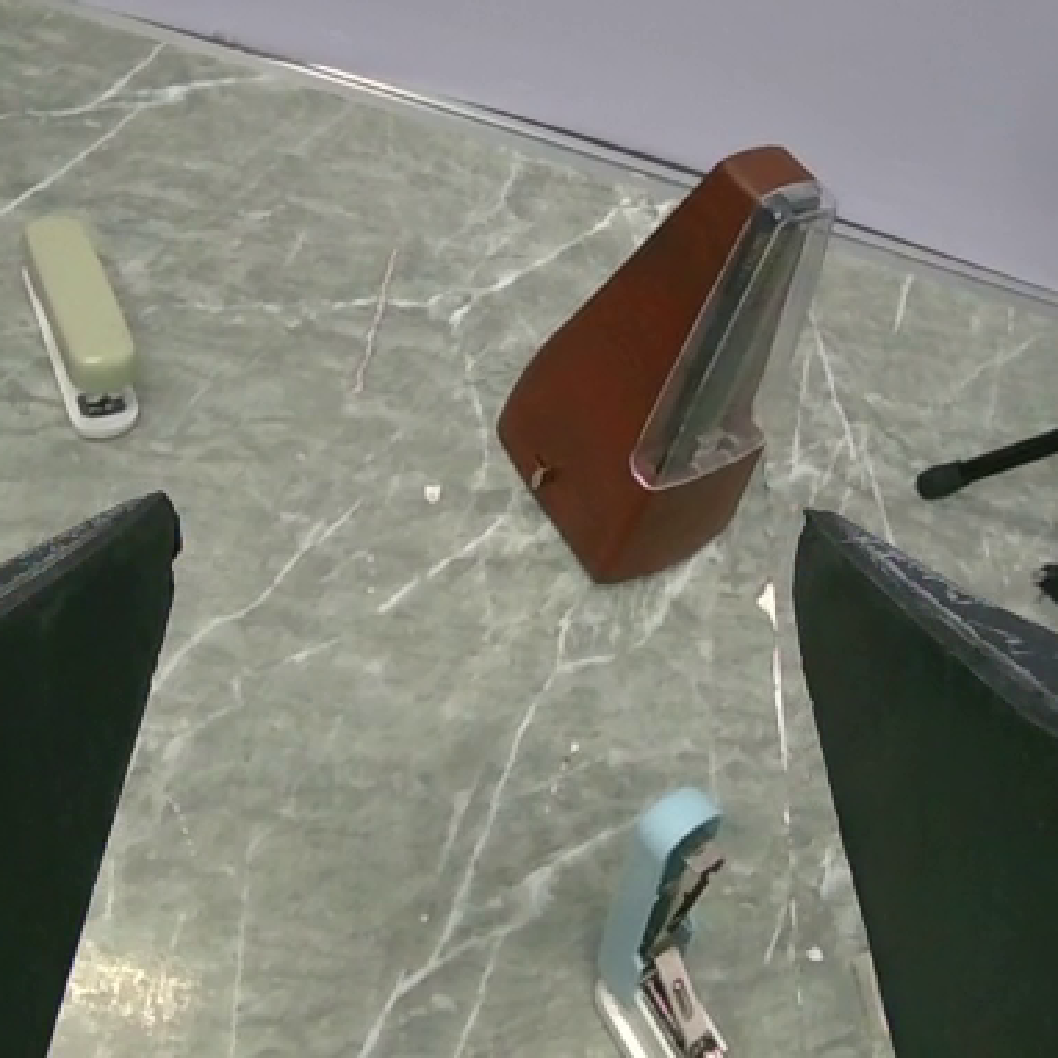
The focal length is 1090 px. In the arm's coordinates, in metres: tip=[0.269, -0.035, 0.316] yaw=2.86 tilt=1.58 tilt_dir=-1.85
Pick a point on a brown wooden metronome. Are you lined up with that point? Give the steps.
Brown wooden metronome: at (630, 433)
Spot straight below the gripper: (223, 986)
Offset right in the picture ≈ 0.126 m
Offset up in the picture ≈ 0.211 m
Picture right, in the arm's axes = (cos(yaw), sin(yaw)) = (cos(2.86), sin(2.86)) = (-0.961, 0.278)
Picture up, in the arm's axes = (-sin(yaw), cos(yaw)) = (-0.278, -0.961)
Move = offset right · picture right + offset up · picture up = 0.126 · (-0.961, 0.278) + 0.211 · (-0.278, -0.961) = (-0.180, -0.168) m
Goal = tip + move = (0.269, -0.035) + (-0.180, -0.168) = (0.089, -0.203) m
Distance to move = √((-0.180)² + (-0.168)²) = 0.246 m
Lined up (within 0.02 m)? 0.246 ≥ 0.02, so no
